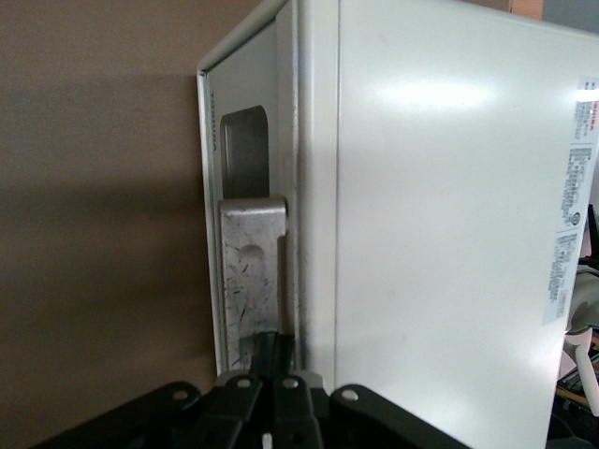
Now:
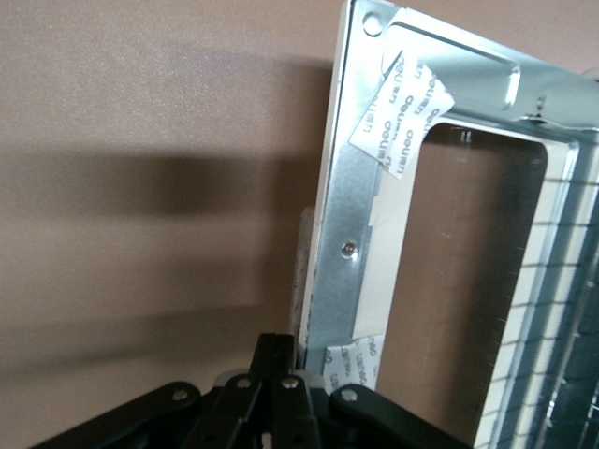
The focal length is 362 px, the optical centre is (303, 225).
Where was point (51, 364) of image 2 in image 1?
out of view
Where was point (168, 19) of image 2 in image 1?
out of view
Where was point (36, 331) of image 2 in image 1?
out of view
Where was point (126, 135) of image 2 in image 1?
out of view
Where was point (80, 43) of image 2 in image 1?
out of view
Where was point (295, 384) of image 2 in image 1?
on the gripper
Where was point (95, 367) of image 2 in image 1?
out of view
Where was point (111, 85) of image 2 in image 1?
out of view
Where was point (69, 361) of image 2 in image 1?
out of view
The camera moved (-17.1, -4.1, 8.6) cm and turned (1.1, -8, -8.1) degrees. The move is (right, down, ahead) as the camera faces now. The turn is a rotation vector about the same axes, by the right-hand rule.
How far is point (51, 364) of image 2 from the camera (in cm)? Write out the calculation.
Match in image 1: out of view, so can't triangulate
Depth by eye ≈ 16.9 cm
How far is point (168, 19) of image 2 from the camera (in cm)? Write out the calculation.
Match in image 1: out of view, so can't triangulate
Depth by eye ≈ 15.2 cm
